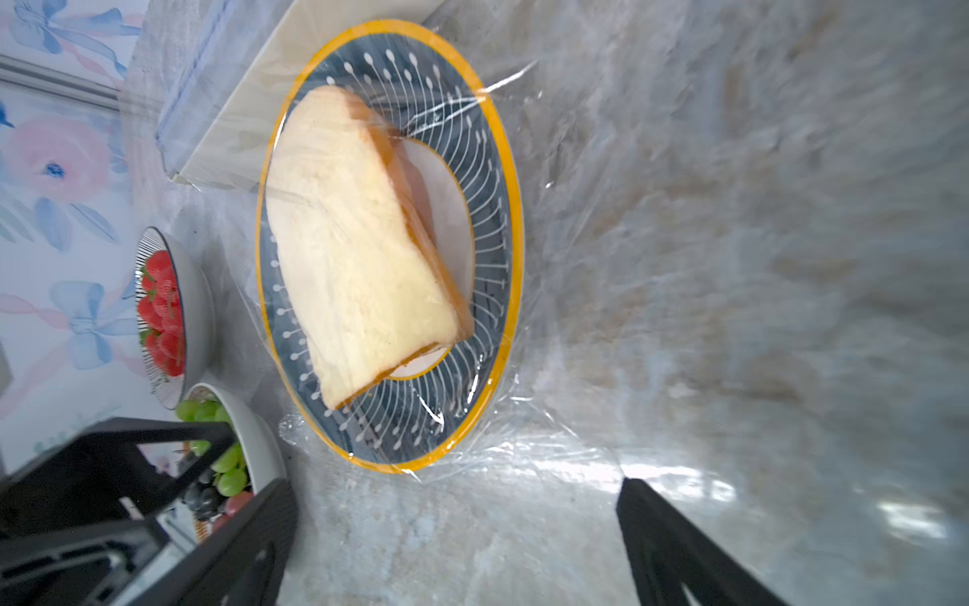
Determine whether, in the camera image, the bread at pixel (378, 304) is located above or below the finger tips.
Above
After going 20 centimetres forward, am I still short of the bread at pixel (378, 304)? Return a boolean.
False
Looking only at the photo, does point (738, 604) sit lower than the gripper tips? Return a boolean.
True
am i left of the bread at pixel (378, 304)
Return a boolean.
False
